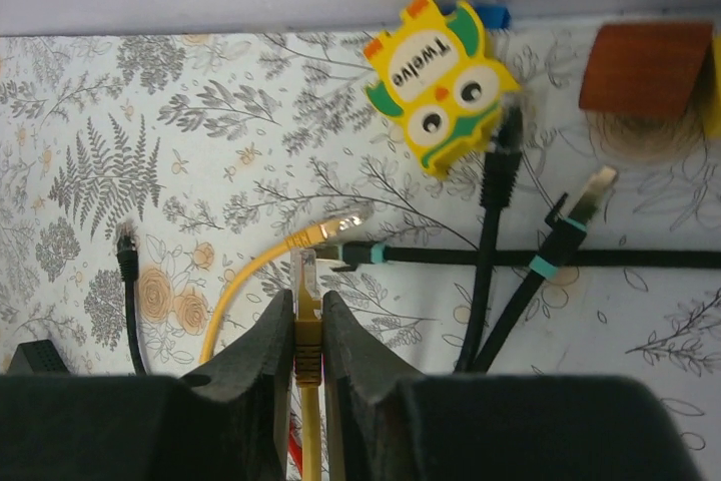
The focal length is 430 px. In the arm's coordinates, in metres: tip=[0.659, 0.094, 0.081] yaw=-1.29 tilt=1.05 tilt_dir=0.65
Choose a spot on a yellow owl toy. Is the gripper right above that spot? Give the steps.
Yellow owl toy: pixel (441, 85)
Spot straight below the gripper: (389, 291)
Offset right in the image ~ 0.034 m
Offset up in the image ~ 0.085 m
Image right, in the arm's axes = (cos(yaw), sin(yaw)) = (cos(-1.29), sin(-1.29)) = (0.277, -0.961)
Image up, in the arm's axes = (-sin(yaw), cos(yaw)) = (0.961, 0.277)
Move = offset right * image right + offset up * image up = 0.034 * (0.277, -0.961) + 0.085 * (0.961, 0.277) = (0.091, -0.009) m
Target = tip + move = (0.659, 0.094) + (0.091, -0.009) = (0.750, 0.085) m
Distance to move = sqrt(0.091**2 + (-0.009)**2) = 0.091 m
Lined up (within 0.02 m)? 0.091 >= 0.02, so no
